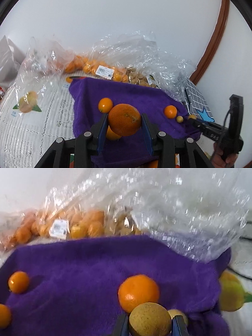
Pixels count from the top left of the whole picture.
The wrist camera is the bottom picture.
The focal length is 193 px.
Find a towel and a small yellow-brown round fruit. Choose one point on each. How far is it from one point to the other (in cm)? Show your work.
Towel: at (71, 277), depth: about 26.4 cm
Small yellow-brown round fruit: at (150, 323), depth: about 10.9 cm
Difference in the image plane: about 11.6 cm
Depth difference = 26.4 - 10.9 = 15.5 cm
Total distance = sqrt(difference in the image plane^2 + depth difference^2) = sqrt(11.6^2 + 15.5^2) = 19.4 cm
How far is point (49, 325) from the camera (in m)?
0.204
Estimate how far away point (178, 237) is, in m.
0.240
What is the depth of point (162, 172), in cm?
27.0
